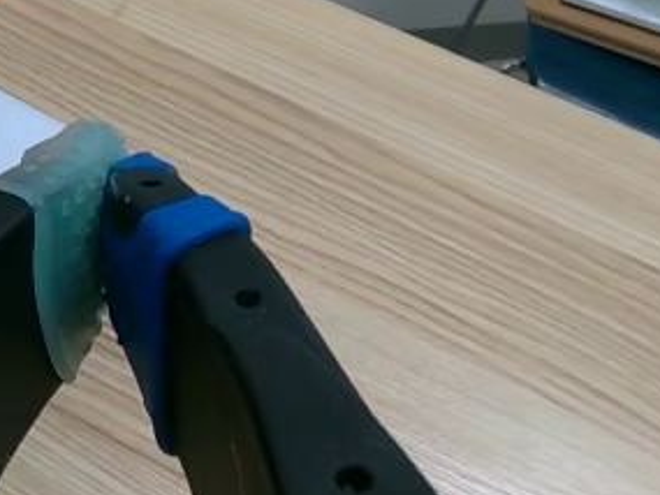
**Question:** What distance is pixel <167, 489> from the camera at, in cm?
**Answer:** ~25.9 centimetres.

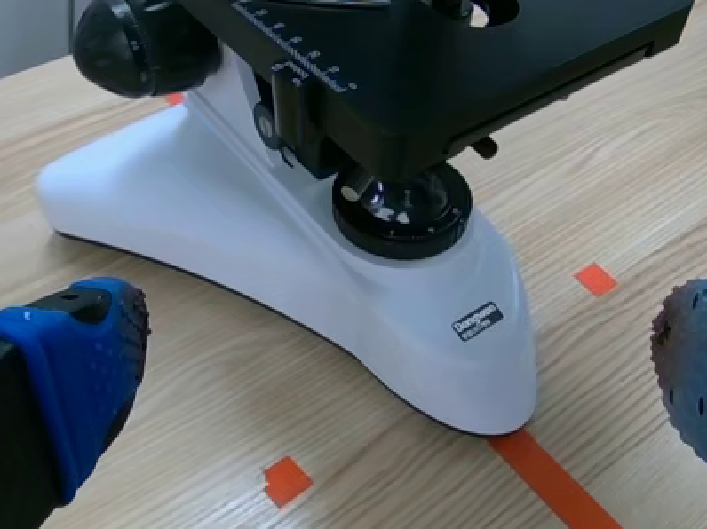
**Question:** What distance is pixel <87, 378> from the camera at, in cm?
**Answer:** ~10.0 centimetres.

